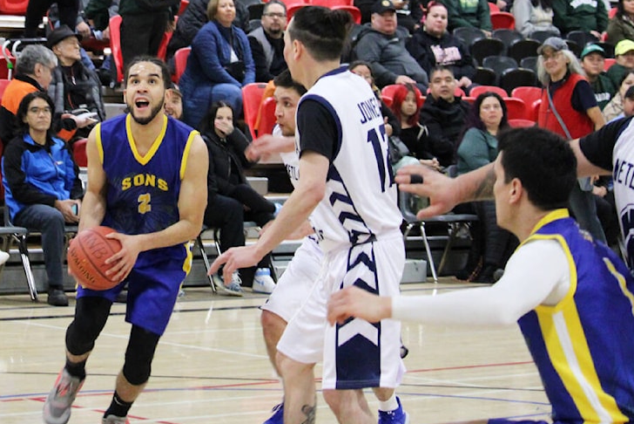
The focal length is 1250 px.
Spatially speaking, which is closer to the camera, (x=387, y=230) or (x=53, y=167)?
(x=387, y=230)

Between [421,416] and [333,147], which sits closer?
[333,147]

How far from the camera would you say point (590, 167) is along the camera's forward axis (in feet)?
12.4

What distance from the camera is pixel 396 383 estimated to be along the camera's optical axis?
4.35 meters

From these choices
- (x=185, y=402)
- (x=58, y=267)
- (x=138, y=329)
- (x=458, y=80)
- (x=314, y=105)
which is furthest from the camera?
(x=458, y=80)

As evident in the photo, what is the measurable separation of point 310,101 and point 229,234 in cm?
639

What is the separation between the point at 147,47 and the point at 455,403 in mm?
5839

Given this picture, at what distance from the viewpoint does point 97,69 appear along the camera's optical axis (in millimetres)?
12861

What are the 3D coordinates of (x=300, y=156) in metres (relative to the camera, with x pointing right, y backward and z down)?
(-0.06, -4.33, -0.19)

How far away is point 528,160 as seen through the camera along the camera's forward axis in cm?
329

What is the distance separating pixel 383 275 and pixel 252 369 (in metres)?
3.13

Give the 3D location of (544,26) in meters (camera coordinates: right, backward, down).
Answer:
(2.83, -15.57, -2.30)

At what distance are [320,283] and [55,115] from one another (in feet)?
21.2

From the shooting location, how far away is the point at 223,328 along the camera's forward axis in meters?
9.02

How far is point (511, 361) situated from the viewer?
7850 millimetres

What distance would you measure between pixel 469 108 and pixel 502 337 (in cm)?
386

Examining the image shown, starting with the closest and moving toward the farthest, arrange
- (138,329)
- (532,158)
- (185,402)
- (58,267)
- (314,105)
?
(532,158), (314,105), (138,329), (185,402), (58,267)

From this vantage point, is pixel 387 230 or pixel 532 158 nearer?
pixel 532 158

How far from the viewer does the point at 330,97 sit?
435 cm

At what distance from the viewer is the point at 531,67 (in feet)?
48.5

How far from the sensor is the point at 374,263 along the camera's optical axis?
14.6ft

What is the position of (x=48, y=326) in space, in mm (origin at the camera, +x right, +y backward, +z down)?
(-1915, -8930, 816)

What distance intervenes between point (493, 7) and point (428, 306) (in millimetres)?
13551
